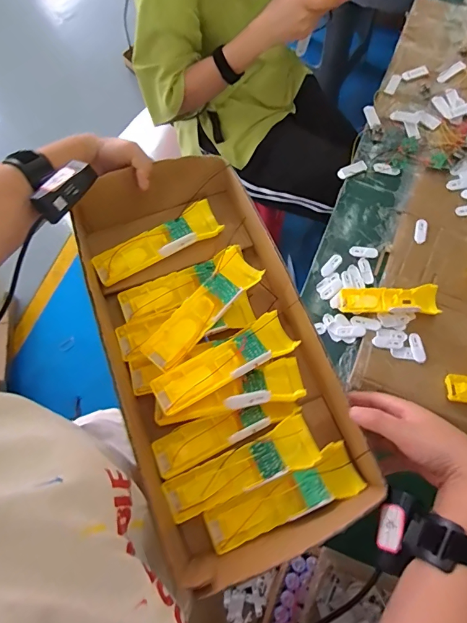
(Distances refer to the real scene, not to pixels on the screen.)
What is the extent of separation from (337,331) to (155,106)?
602mm

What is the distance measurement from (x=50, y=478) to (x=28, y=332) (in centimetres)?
130.6

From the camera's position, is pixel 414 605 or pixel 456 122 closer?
pixel 414 605

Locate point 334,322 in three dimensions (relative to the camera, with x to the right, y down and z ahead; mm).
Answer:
(173, 20, 667)

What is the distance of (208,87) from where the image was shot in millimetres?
774

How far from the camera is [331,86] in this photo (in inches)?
64.97

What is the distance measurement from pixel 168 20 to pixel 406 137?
503 mm

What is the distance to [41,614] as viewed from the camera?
19.1 cm

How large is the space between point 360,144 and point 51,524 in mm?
809

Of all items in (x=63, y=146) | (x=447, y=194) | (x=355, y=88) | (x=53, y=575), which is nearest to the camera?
(x=53, y=575)

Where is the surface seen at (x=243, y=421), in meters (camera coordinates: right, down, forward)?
(0.011, 0.118, 0.418)

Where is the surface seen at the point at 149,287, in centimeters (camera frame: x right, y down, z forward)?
(-10.3, -2.9, 48.1)

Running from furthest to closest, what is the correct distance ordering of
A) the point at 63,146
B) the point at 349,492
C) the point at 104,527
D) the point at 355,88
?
the point at 355,88 > the point at 63,146 > the point at 349,492 > the point at 104,527

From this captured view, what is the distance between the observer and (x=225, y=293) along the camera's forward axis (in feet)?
1.429

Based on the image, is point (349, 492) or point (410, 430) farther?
point (349, 492)

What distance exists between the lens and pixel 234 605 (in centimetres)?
54.3

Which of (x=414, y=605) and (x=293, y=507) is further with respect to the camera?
(x=293, y=507)

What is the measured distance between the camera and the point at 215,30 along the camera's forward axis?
0.826m

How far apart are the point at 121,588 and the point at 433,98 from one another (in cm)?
95.4

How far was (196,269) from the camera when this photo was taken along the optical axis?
0.475 m

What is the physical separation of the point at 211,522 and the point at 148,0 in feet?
2.661

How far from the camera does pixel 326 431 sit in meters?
0.424

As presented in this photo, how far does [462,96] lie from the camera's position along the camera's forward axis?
786 millimetres
